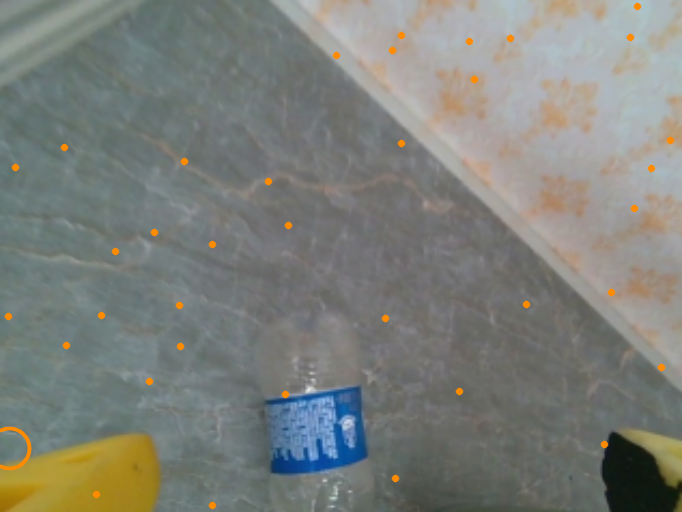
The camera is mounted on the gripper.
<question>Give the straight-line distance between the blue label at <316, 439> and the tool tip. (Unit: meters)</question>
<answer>roughly 0.168 m</answer>
